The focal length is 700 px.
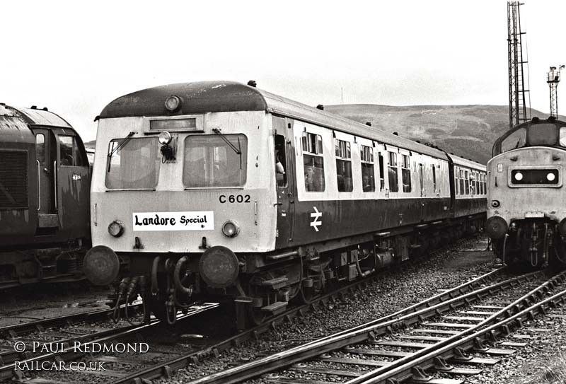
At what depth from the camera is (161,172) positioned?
9.04m

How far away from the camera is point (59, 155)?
1411cm

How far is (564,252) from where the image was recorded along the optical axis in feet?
51.5

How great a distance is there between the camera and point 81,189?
14625mm

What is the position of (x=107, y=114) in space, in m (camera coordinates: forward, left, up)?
(9.45, 2.39, 1.06)

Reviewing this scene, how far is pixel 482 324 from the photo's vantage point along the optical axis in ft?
31.8

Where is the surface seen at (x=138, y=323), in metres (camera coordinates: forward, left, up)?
(10.25, 2.13, -1.94)

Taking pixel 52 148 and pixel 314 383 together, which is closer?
pixel 314 383

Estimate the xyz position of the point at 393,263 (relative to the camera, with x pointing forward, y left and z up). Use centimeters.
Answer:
(1662, -263, -171)

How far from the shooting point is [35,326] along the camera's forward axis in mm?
10117

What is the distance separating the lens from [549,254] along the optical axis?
16.0 meters

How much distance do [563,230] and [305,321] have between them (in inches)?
292

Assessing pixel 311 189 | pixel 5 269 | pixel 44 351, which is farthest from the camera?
pixel 5 269

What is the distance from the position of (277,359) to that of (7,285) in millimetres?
7530

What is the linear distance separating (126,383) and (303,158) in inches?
169

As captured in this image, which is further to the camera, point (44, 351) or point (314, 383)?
point (44, 351)

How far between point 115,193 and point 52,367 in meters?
2.45

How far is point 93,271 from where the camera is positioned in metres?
8.95

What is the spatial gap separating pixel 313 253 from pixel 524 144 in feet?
26.8

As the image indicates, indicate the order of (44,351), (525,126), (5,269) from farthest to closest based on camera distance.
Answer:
(525,126) > (5,269) > (44,351)

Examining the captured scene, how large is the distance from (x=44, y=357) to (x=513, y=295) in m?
8.59

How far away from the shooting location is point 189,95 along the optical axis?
30.2 ft

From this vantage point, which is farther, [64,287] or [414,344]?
[64,287]
